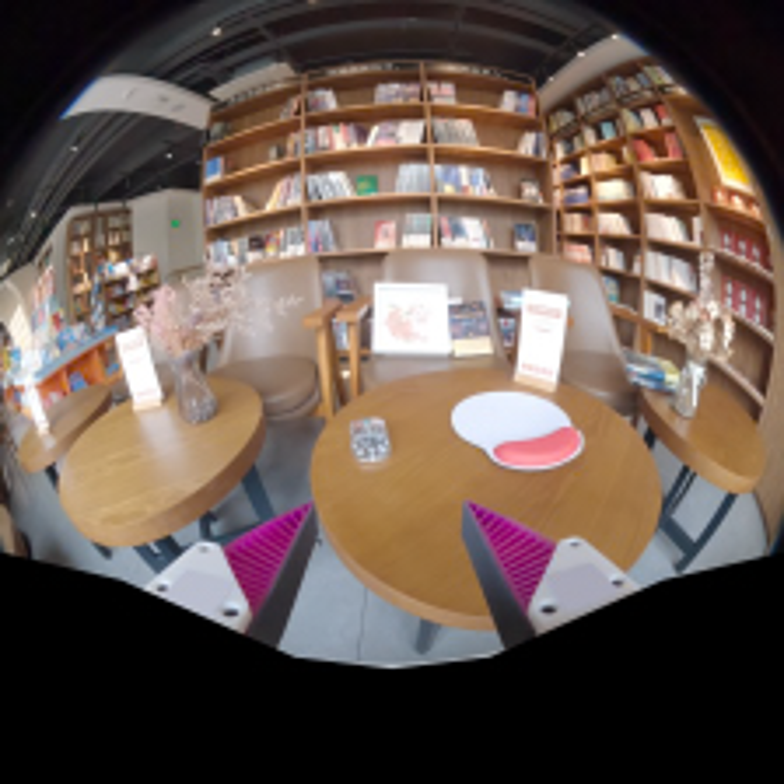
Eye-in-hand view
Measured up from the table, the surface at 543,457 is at 1.6 centimetres.
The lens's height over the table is 30.2 centimetres.
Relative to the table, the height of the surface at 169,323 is 22.7 centimetres.
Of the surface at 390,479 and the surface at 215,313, the surface at 215,313 is higher.
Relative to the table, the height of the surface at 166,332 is 21.1 centimetres.
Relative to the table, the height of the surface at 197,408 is 3.5 centimetres.
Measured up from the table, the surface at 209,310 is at 22.9 centimetres.
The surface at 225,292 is 25.4 centimetres above the table.
